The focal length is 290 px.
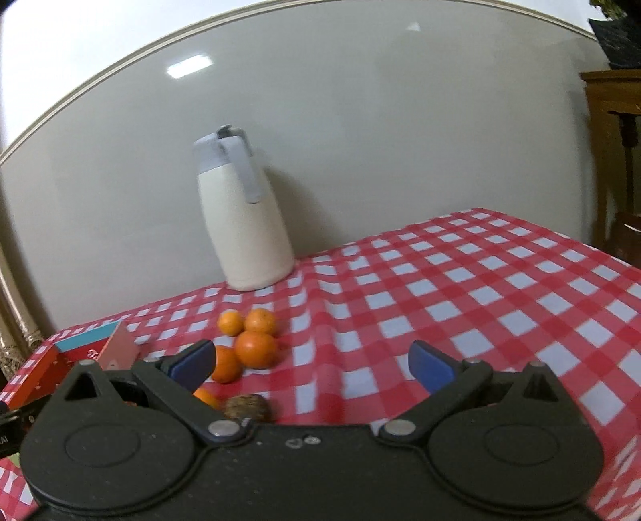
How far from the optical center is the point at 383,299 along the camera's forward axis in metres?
0.358

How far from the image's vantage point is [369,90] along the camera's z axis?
0.514m

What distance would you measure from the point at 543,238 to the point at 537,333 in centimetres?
24.0

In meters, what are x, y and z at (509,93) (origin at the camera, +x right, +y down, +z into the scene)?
(0.487, -0.444, 0.521)

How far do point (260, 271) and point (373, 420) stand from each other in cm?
32.7

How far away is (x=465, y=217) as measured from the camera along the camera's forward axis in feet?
1.778

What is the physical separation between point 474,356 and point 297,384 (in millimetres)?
162

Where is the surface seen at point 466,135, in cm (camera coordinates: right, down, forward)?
(34.5, -30.7, 55.6)

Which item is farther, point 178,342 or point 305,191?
point 305,191

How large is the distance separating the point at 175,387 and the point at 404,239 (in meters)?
0.499

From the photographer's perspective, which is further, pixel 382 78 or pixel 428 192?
pixel 428 192

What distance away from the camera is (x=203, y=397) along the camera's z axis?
0.233 metres

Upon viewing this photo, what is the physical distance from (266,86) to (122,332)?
502 millimetres

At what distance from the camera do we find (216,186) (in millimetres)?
431

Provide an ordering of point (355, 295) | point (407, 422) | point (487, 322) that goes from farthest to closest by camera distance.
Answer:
1. point (355, 295)
2. point (487, 322)
3. point (407, 422)

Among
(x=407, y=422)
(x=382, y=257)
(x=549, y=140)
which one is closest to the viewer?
(x=407, y=422)

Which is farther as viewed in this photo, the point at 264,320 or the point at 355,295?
the point at 355,295

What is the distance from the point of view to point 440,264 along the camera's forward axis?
1.301ft

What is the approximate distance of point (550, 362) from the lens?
0.585 ft

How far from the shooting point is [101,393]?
0.198 feet

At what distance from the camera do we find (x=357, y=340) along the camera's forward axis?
299mm

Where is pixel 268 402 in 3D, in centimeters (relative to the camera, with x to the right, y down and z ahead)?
(-3.6, 10.7, 22.8)

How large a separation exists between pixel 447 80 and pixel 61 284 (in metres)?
1.073
